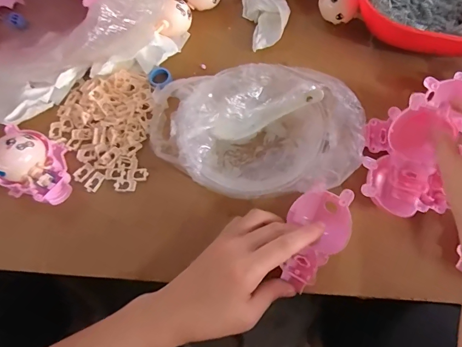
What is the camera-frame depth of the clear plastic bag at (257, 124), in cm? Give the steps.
Opposite edges: (149, 130), (364, 130)
Real size across the line of sight ~ 22.6 cm
Size in the image = 364 - 149 = 215 px
Focal length ~ 360 px
Depth = focal length * real size / size in the image = 360 * 22.6 / 215 = 37.8 cm
